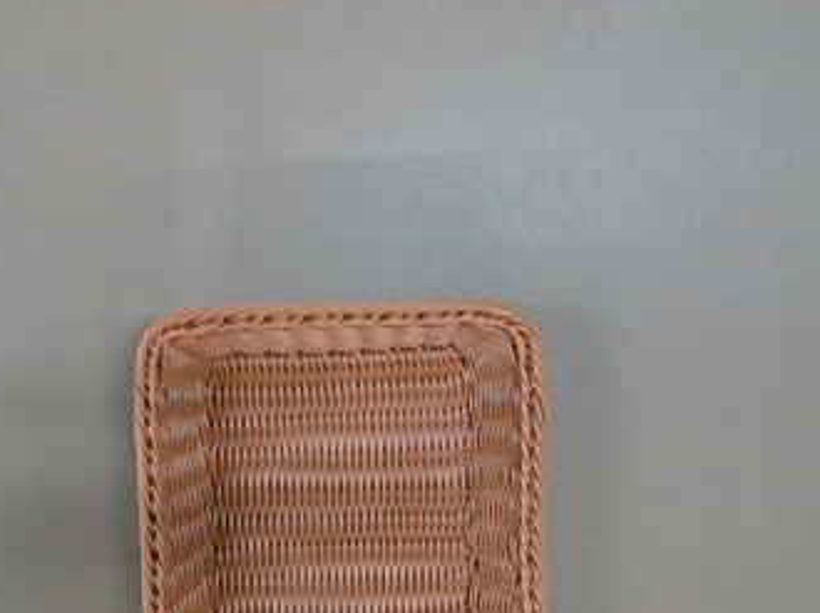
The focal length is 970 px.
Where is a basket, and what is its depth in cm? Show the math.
Location: (339, 457)
Opposite edges: (146, 579), (543, 577)
Apparent span = √((543 - 146)² + (579 - 577)²) = 397 px
Real span ≈ 24.1 cm
Distance = focal length · real span / apparent span = 970 · 24.1 / 397 = 58.9 cm
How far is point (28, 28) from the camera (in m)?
0.62
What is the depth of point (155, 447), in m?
0.58
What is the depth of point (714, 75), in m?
0.62
